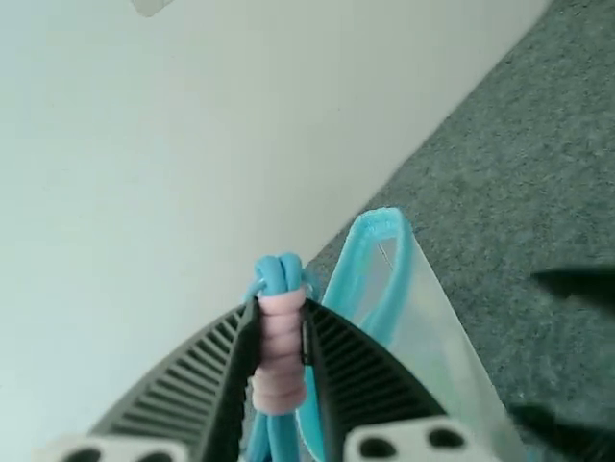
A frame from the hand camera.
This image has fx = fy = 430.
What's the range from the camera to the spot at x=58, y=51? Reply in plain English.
Judging by eye, the spot at x=58, y=51 is 14.2 inches from the camera.
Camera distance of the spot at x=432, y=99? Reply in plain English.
The camera is separated from the spot at x=432, y=99 by 22.5 inches.
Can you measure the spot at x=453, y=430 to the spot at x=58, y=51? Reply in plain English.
Measured in 3D, the distance from the spot at x=453, y=430 to the spot at x=58, y=51 is 16.2 inches.
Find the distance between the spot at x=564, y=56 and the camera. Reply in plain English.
The camera's distance to the spot at x=564, y=56 comes out to 20.4 inches.
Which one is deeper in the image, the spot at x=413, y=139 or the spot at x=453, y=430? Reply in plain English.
Of the spot at x=453, y=430 and the spot at x=413, y=139, the one farther from the camera is the spot at x=413, y=139.
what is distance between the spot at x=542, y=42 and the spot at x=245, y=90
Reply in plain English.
The Euclidean distance from the spot at x=542, y=42 to the spot at x=245, y=90 measures 15.2 inches.
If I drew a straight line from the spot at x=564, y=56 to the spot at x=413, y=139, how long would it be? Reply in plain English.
The actual distance between the spot at x=564, y=56 and the spot at x=413, y=139 is close to 7.7 inches.
